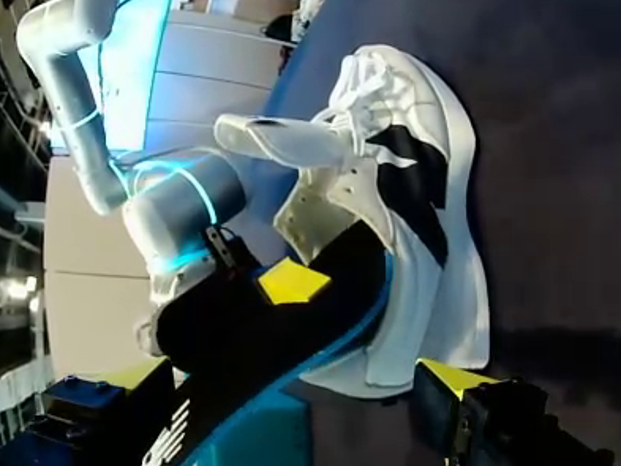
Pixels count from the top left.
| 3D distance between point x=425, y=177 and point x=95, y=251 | 229.6 centimeters. |
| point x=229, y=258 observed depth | 26.0 centimeters. |
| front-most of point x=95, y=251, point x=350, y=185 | Point x=350, y=185. |
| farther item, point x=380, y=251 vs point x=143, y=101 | Point x=143, y=101. |
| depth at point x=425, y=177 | 20.1 centimeters. |
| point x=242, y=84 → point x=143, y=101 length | 98.7 centimeters. |
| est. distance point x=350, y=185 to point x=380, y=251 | 4.2 centimeters. |
